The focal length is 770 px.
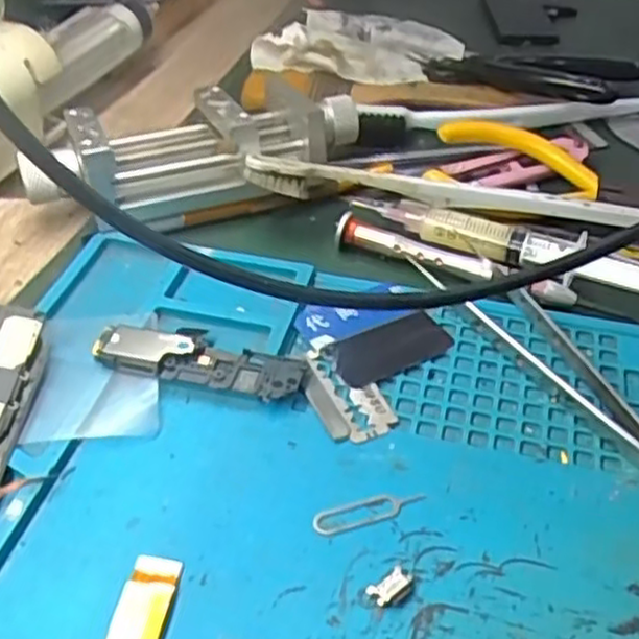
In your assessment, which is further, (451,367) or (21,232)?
(21,232)

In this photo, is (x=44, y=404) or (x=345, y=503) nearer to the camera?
(x=345, y=503)

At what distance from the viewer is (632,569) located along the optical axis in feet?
0.650

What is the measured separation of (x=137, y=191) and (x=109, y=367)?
0.285 ft

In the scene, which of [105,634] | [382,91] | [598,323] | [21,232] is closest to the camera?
[105,634]

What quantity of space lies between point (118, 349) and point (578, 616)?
15.9cm

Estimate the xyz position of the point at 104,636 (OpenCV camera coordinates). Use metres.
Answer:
(-0.052, 0.077, 0.184)

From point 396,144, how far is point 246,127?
95mm

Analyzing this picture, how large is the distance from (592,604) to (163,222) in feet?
0.694

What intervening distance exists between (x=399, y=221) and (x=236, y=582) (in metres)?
0.169

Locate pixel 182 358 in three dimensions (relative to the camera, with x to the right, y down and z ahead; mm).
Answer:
(-44, 13, 247)

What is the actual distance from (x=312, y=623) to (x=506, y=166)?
23.1 centimetres

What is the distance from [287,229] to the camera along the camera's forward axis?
1.051 ft

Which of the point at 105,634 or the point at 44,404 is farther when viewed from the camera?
the point at 44,404

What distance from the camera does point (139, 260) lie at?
0.298 meters

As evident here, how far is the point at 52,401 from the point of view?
0.781 feet

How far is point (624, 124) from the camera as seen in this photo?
393 mm

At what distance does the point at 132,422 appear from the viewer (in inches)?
9.17

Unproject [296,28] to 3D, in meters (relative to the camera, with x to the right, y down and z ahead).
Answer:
(-0.012, -0.152, 0.411)

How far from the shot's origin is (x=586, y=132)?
38.5 centimetres

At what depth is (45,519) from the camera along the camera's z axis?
210 mm

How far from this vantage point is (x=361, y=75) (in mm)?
413

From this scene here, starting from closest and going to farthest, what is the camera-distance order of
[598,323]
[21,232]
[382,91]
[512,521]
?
[512,521] → [598,323] → [21,232] → [382,91]
